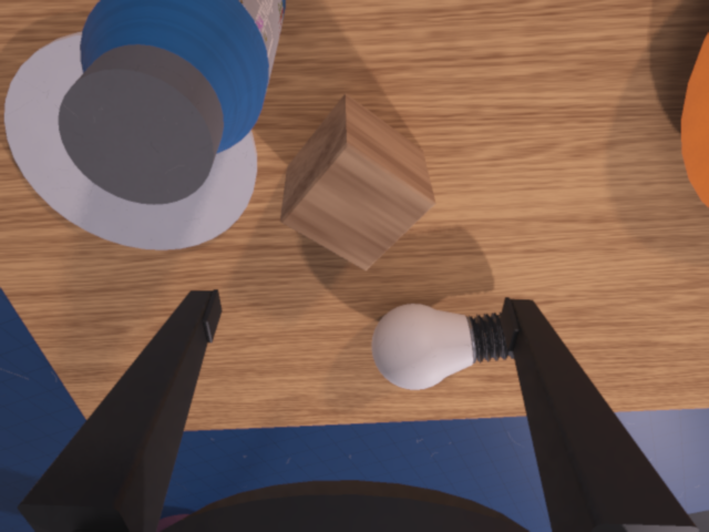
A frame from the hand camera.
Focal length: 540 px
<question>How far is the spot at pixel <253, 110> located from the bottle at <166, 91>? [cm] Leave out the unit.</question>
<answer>3.5</answer>
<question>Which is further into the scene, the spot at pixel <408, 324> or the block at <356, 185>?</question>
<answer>spot at pixel <408, 324></answer>
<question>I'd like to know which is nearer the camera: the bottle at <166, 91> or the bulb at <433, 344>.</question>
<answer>bottle</answer>
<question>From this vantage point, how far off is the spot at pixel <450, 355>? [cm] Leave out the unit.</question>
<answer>26.6</answer>
